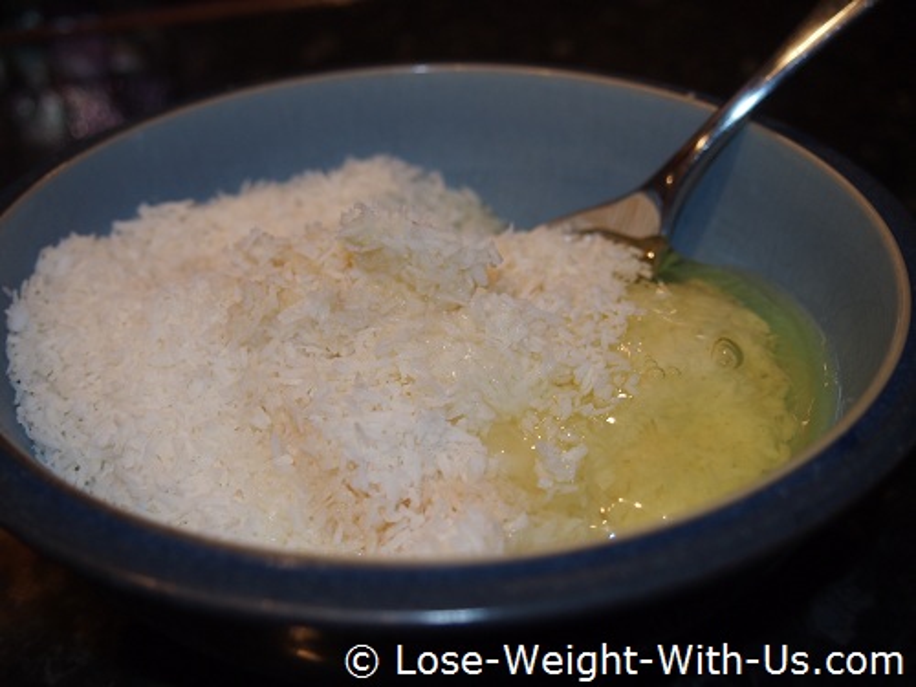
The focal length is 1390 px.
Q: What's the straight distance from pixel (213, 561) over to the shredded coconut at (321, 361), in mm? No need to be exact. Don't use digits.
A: Sixty-five millimetres.
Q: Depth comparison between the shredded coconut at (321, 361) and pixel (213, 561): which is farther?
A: The shredded coconut at (321, 361).
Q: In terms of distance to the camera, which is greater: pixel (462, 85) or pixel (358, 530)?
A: Pixel (462, 85).
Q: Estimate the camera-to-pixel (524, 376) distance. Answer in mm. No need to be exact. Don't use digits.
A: Two hundred forty-seven millimetres.
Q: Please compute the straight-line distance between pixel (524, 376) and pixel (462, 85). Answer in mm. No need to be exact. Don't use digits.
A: One hundred five millimetres.
